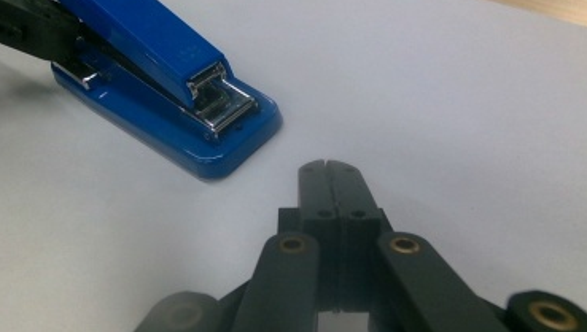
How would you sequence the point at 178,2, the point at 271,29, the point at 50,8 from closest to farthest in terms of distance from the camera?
the point at 50,8
the point at 271,29
the point at 178,2

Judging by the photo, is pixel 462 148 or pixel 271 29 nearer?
pixel 462 148

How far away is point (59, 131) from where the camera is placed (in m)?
0.168

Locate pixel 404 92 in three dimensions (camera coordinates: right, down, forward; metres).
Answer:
(0.057, -0.038, 0.178)

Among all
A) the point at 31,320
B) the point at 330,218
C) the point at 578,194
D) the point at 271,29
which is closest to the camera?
the point at 330,218

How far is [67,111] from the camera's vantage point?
0.176 metres

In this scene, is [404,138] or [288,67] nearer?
[404,138]

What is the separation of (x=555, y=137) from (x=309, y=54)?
0.130m

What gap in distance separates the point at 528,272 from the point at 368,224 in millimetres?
83

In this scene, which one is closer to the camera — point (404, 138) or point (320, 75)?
point (404, 138)

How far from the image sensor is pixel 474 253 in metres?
0.122

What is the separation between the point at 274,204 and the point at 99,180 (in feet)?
0.252

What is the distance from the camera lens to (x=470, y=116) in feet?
0.542

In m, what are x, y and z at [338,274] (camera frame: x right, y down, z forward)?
(0.009, 0.023, 0.073)

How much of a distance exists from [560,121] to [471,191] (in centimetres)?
6.6

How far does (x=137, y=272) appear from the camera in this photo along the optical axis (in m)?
0.122

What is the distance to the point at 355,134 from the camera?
160mm

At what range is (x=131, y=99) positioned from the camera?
0.536 feet

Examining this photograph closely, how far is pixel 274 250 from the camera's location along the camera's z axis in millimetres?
65

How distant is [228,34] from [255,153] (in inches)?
4.03

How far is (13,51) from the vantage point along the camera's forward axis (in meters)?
0.213

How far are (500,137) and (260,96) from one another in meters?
0.111

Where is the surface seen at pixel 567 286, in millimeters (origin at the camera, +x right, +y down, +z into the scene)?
(91, 40, 113)
